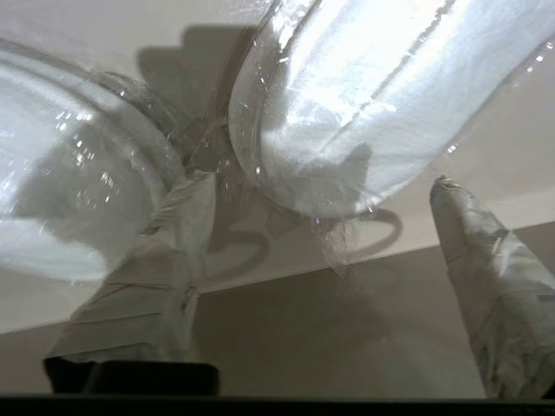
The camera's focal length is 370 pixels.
Q1. How far does the camera sit from the surface at (287, 34)? Roughly is fine. Reply in plain English.
A1. I'd say 159 mm.

Q2. How far from the camera would you say the surface at (520, 31) is? Roughly is fine. Reply in plain English.
A2. It's 176 mm away.

Q3. checking depth order, the surface at (282, 300) or the surface at (408, 106) nearer the camera? Reply in plain English.
A3. The surface at (408, 106) is closer.

Q4. Please compute the straight-line distance between the surface at (280, 160) and the surface at (317, 327). Roughly is fine. Reply in plain English.
A4. 103 mm

Q5. how far away is the surface at (284, 355) from the camera in this shot
Roughly is fine. Reply in plain English.
A5. 206 mm.

Q6. Can you tell how far the surface at (280, 160) is from the camera? Roughly is fine. Reply in plain English.
A6. 179 mm.

Q7. From this vantage point, how far off is the surface at (317, 327)? Roughly is fine. Reply in plain English.
A7. Estimated at 217 mm.

Q8. Judging from the image, how far is the surface at (284, 355) from the surface at (408, 106)? Roughly is fine. Reply in plain English.
A8. About 146 mm.

